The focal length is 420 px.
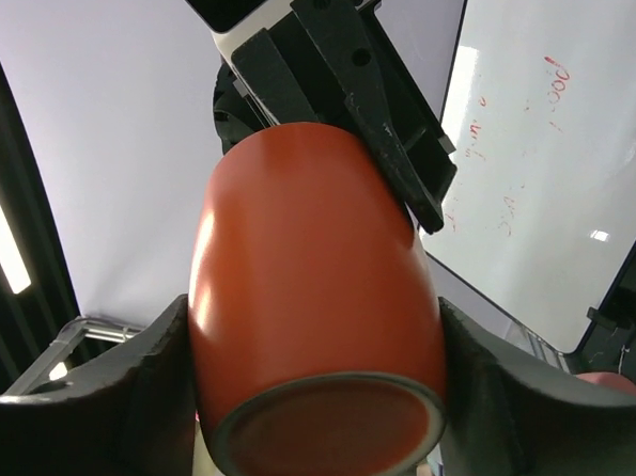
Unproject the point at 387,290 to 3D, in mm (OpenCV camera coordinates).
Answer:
(16, 13, 99)

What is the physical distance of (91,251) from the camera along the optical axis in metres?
0.901

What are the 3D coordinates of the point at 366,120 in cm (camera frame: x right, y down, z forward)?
(1.7, -4.1, 14.7)

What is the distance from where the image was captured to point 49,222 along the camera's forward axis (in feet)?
7.802

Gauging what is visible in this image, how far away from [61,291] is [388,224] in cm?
288.2

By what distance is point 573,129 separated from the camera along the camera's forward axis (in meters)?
0.437

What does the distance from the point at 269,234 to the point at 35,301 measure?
9.006ft

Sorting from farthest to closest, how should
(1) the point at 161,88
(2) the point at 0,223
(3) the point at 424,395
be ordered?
(2) the point at 0,223, (1) the point at 161,88, (3) the point at 424,395

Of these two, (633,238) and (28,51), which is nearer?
(633,238)

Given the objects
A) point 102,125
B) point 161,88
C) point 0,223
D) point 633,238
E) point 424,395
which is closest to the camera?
point 424,395

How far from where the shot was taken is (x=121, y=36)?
0.643 metres

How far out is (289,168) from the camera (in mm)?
123

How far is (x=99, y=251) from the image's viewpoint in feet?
2.939

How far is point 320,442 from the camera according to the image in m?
0.099

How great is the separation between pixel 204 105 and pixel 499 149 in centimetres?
44.8

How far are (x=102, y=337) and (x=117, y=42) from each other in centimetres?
65.5

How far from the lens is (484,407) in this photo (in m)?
0.056

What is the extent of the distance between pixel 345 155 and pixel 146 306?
941 mm

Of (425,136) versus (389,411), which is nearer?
(389,411)

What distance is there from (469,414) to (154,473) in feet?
0.159

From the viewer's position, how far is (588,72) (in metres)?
0.413

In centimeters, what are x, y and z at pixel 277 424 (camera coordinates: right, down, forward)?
(-0.9, 4.2, 9.2)

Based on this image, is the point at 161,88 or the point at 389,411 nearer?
the point at 389,411
